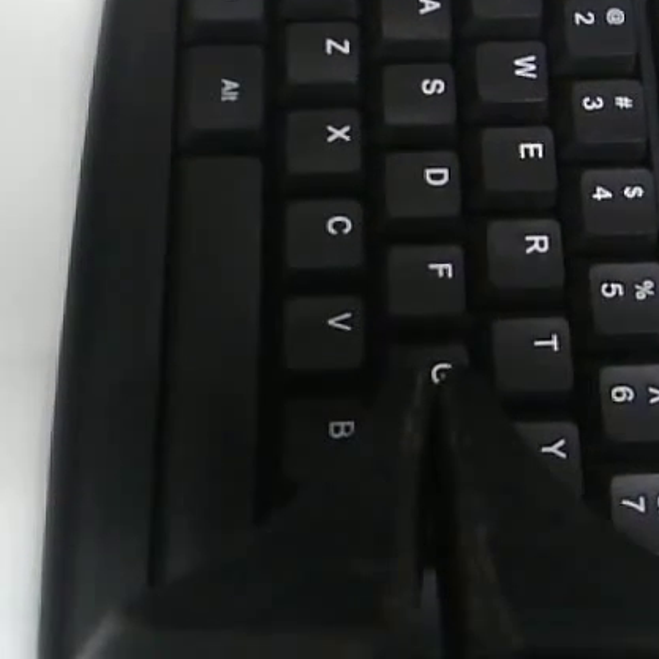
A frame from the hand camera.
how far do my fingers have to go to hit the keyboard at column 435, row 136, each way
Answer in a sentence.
Shift 0.2 cm to the right, 4.0 cm up and 5.2 cm forward.

